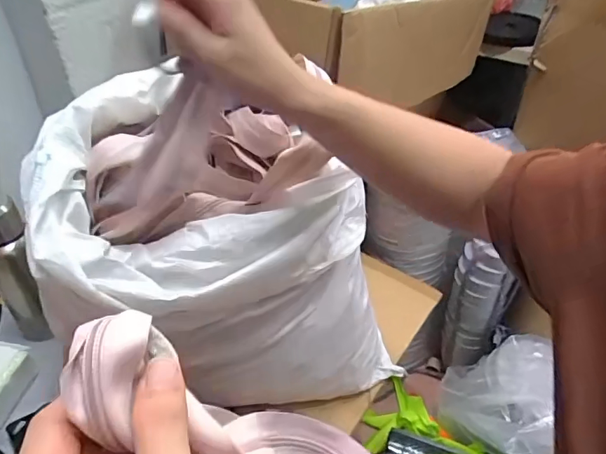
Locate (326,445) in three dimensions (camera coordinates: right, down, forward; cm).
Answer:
(1.9, 17.9, 36.8)

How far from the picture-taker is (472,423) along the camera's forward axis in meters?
0.865

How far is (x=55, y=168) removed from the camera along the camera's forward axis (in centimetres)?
42.9

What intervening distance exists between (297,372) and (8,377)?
41.4 centimetres

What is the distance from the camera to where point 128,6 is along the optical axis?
102.3 cm

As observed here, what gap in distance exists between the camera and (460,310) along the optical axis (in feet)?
3.648

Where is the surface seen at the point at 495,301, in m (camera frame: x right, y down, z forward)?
(0.435, 0.169, 1.029)

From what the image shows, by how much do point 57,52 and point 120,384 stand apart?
86.8 centimetres

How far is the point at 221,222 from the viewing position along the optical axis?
435 mm

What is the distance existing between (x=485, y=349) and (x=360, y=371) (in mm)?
577

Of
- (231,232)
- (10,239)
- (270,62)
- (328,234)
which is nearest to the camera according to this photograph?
(270,62)

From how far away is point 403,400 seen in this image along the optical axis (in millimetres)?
1170

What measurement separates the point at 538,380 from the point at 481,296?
208 mm

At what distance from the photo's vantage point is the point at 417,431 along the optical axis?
110.2 cm

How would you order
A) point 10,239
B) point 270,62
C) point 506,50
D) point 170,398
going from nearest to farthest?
point 170,398 → point 270,62 → point 10,239 → point 506,50

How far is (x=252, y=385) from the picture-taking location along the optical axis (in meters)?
0.583

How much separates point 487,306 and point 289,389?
61.6 cm

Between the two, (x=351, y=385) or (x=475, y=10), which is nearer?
(x=351, y=385)

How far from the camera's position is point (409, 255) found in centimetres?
104.4

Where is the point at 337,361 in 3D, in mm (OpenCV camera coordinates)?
(47, 189, 633)

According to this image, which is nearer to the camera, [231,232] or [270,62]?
[270,62]

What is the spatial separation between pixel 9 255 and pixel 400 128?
0.565 meters

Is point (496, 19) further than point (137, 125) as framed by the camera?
Yes
